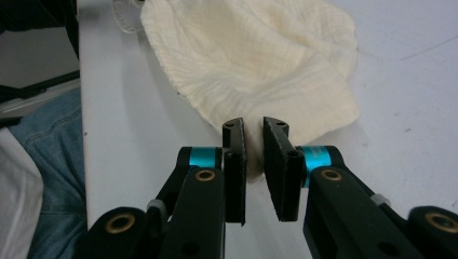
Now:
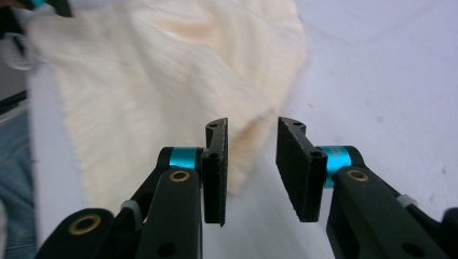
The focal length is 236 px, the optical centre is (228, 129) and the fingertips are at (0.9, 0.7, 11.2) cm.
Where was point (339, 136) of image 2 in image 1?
[368, 141]
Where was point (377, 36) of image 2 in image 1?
[410, 56]
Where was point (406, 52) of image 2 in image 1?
[437, 73]
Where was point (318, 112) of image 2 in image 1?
[352, 120]
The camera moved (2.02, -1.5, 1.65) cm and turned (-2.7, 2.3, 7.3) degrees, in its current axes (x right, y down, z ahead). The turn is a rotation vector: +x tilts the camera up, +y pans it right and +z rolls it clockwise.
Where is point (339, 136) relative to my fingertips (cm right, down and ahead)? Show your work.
In image 1: (368, 141)
Lens distortion: small
Corrected for the turn = (368, 141) rotated by (2.7, -2.3, -7.3) degrees = (355, 113)
Shift in y = 113 - 136 = -23 px
Pixels from centre = 113 - 129 = -16 px
Depth = (focal length * move down - pixels from centre * move ahead) / shift = (236 * (-1.5) - (-16) * 1.65) / (-23) = (-354 - (-26.4)) / (-23) = -327.6 / (-23) = 14.2 cm
Right of the camera = (x - centre x) * depth / focal length = (339 - 228) * 14.2 / 236 = 6.7 cm
Down from the camera = (y - centre y) * depth / focal length = (136 - 129) * 14.2 / 236 = 0.4 cm
From the fingertips = (right, down, depth) - fingertips = (6.7, 0.4, 14.2) - (0.9, 0.7, 11.2) = (5.8, -0.3, 3.0) cm
If I closed now, would that point be between the fingertips? no
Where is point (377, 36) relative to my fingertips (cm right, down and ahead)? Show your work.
In image 1: (410, 56)
Lens distortion: small, but there's too little parallax to triangulate reliably
Depth by eye ≈ 19.2 cm
Right of the camera ≈ 12.3 cm
Down from the camera ≈ -7.7 cm
From the fingertips = (right, down, depth) - fingertips = (12.3, -7.7, 19.2) - (0.9, 0.7, 11.2) = (11.4, -8.4, 8.0) cm
If I closed now, would that point be between the fingertips? no
